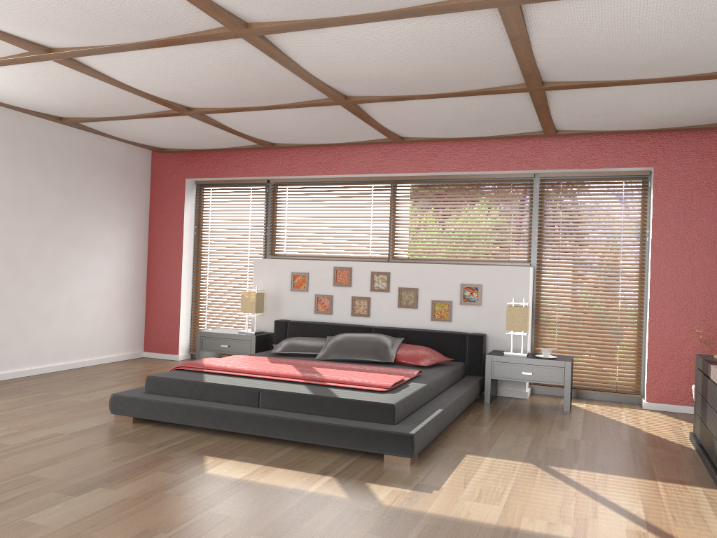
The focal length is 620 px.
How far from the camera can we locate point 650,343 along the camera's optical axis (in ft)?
17.7

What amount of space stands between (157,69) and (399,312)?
10.5 ft

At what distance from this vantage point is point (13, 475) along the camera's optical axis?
3.13 meters

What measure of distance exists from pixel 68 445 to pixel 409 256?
3.74 metres

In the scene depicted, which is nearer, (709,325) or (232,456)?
(232,456)

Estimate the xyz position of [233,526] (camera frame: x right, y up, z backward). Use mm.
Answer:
(-526, -1083, -2613)

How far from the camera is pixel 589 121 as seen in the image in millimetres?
4872

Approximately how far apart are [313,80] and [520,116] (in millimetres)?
1711

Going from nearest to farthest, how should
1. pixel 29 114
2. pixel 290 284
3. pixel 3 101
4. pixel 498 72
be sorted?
1. pixel 498 72
2. pixel 3 101
3. pixel 29 114
4. pixel 290 284

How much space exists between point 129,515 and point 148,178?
5.32 m

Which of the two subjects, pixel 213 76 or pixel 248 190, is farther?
pixel 248 190

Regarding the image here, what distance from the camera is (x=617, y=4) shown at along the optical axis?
2.84 metres

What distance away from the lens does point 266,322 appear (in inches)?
261

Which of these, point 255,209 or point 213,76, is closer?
point 213,76

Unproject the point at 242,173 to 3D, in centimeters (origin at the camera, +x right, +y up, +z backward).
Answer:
(-129, 106, -690)

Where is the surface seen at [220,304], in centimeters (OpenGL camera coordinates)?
(-159, -41, -718)

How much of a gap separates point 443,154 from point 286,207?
1.88 m

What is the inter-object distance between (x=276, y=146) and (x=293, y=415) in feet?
11.1

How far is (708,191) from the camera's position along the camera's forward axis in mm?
5248

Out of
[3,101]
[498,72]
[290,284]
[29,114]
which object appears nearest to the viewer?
[498,72]

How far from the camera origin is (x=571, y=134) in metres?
5.40

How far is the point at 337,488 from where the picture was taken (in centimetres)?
312

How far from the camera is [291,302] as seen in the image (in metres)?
6.54
